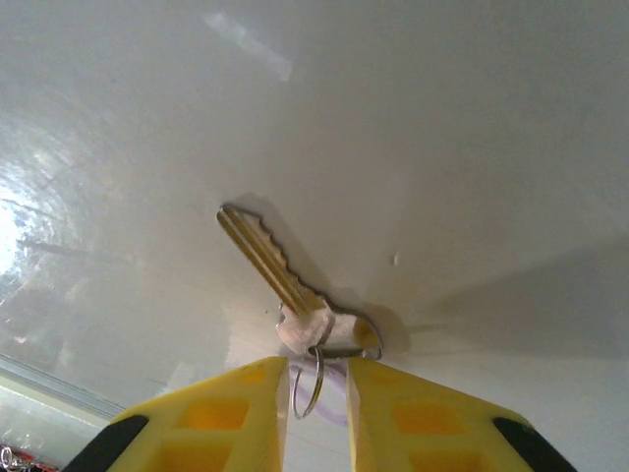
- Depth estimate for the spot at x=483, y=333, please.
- Seen from the camera, the spot at x=483, y=333 lies at a depth of 8.1 cm.
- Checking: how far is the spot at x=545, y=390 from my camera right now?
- The distance between the camera and the spot at x=545, y=390 comes out to 9.1 cm.
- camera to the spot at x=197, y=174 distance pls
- Along the camera's viewing axis, the spot at x=197, y=174 is 6.8 cm out.
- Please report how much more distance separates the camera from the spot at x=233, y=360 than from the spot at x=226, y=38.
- With the spot at x=226, y=38 set to zero depth, the spot at x=233, y=360 sits at 7.5 cm.
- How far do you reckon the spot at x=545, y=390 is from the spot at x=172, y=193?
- Going straight from the spot at x=545, y=390 to the spot at x=172, y=193 covers 9.5 cm.
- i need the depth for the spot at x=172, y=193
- The z-distance from the camera to the spot at x=172, y=193 is 7.3 cm.
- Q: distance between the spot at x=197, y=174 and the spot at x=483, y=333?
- The vector from the spot at x=197, y=174 to the spot at x=483, y=333 has a length of 6.6 cm.
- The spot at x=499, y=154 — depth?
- Looking through the camera, the spot at x=499, y=154 is about 5.1 cm away.
